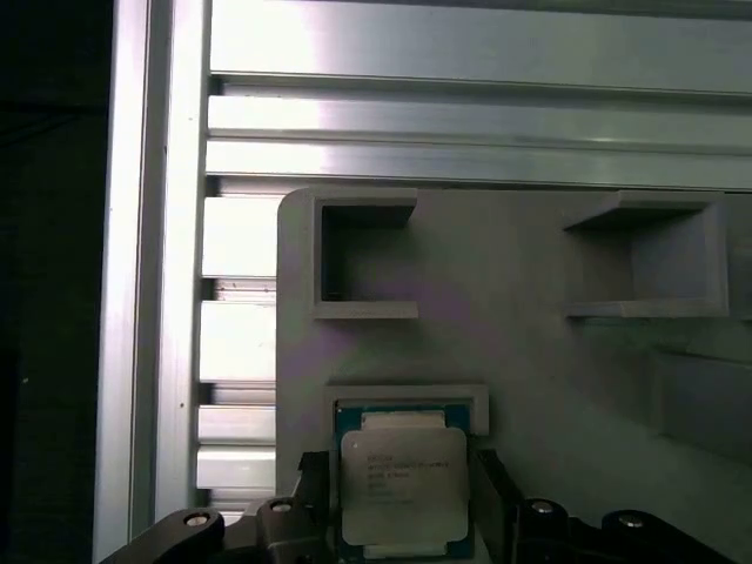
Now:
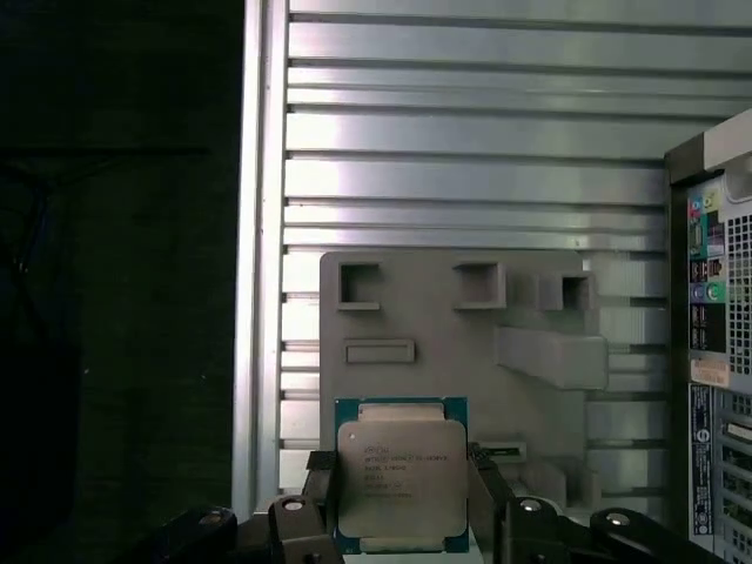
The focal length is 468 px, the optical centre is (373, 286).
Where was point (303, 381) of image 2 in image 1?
[245, 464]
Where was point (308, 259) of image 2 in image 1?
[255, 207]
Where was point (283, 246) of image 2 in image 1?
[206, 178]
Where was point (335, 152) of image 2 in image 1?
out of view
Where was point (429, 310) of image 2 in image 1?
[513, 316]
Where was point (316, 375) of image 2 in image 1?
[272, 452]
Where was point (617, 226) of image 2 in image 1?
out of view
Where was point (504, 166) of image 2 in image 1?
[664, 17]
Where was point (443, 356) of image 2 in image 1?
[543, 415]
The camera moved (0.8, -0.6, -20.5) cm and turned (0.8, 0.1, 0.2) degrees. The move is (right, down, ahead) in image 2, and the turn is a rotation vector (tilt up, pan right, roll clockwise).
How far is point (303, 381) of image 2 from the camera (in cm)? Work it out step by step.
Match in image 1: (245, 464)
Lens distortion: small
With the camera's turn undone = (245, 464) rotated by (-0.8, -0.1, -0.2) degrees = (244, 472)
Parallax in y = 472 - 381 = 91 px
Pixels from centre = 472 - 286 = 186 px
Depth = (focal length · move down - pixels from centre · move ahead) / parallax = (468 · (-0.6) - 186 · (-20.5)) / 91 = (-280.8 - (-3813)) / 91 = 3532.2 / 91 = 38.8 cm
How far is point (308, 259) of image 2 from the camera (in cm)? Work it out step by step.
Match in image 1: (255, 207)
Lens distortion: small
With the camera's turn undone = (255, 207) rotated by (-0.8, -0.1, -0.2) degrees = (254, 214)
Parallax in x = 254 - 308 = -54 px
Pixels from centre = 254 - 373 = -119 px
Depth = (focal length · move right - pixels from centre · move ahead) / parallax = (468 · 0.8 - (-119) · (-20.5)) / (-54) = (374.4 - 2439.5) / (-54) = -2065.1 / (-54) = 38.2 cm
